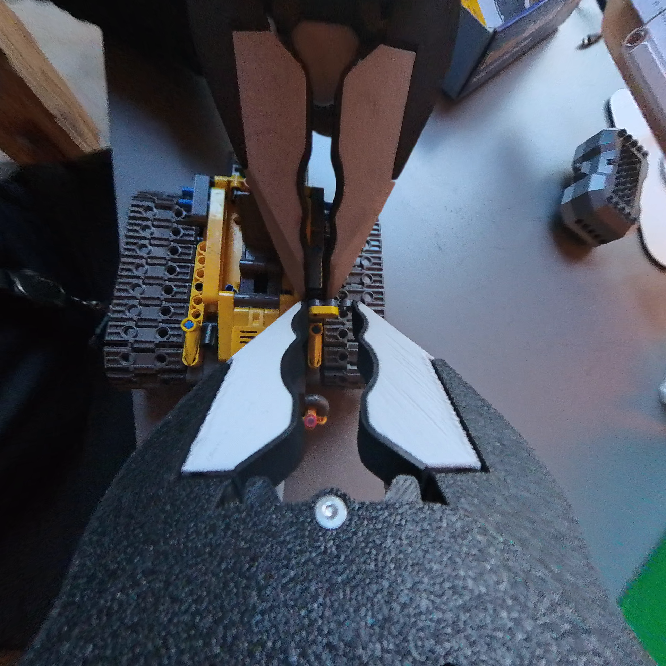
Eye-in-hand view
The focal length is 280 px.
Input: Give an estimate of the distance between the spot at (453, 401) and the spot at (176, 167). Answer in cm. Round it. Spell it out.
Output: Twenty-six centimetres
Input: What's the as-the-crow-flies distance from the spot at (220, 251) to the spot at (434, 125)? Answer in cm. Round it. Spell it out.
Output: Twenty-six centimetres
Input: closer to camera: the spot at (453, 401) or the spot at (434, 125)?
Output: The spot at (453, 401)
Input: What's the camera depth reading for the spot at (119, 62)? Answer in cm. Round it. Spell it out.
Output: Twenty-four centimetres
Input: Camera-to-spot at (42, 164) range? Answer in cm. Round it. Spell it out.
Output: Twenty-nine centimetres
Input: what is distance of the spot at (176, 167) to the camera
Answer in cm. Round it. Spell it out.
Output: Twenty-two centimetres
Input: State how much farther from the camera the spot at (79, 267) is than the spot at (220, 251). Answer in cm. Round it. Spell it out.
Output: Eleven centimetres
